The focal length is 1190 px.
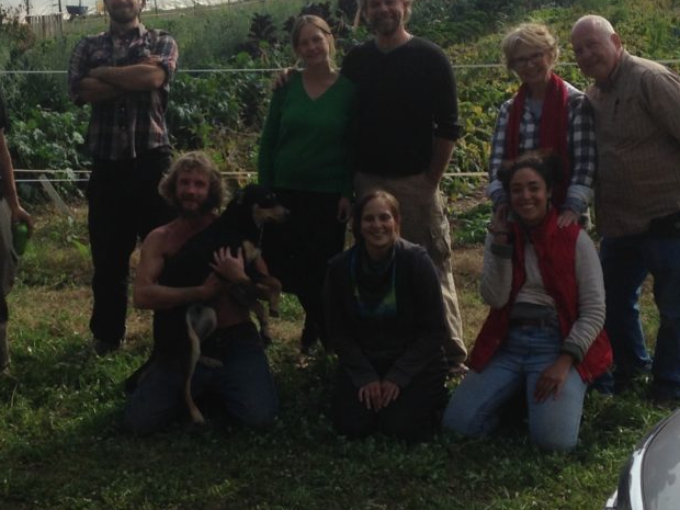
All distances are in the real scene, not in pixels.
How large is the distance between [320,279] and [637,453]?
2.81m

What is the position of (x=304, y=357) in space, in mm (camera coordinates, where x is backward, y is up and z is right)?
(-5914, -504, -178)

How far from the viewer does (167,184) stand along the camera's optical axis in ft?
17.0

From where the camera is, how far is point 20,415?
5301mm

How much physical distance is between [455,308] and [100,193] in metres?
1.84

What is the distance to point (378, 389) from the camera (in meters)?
4.83

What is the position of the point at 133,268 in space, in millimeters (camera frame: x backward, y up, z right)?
(-7409, -84, -1296)

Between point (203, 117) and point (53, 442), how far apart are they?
5.78 meters

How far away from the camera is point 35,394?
18.2ft

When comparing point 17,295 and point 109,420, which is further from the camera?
point 17,295

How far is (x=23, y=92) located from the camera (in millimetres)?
10440

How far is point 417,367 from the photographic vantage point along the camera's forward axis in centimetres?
490

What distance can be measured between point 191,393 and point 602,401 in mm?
1742

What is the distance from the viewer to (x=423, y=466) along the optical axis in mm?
4514

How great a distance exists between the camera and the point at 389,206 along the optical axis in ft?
15.9

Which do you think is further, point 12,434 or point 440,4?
point 440,4

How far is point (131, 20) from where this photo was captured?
18.6 feet

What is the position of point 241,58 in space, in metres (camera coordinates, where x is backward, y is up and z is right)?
(-12.25, 2.04, -1.02)

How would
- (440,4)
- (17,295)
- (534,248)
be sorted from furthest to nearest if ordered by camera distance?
(440,4)
(17,295)
(534,248)

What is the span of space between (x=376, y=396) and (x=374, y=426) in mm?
140

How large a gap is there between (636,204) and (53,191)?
484 centimetres

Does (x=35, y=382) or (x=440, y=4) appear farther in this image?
(x=440, y=4)

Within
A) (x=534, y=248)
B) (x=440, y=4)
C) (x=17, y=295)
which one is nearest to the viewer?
(x=534, y=248)
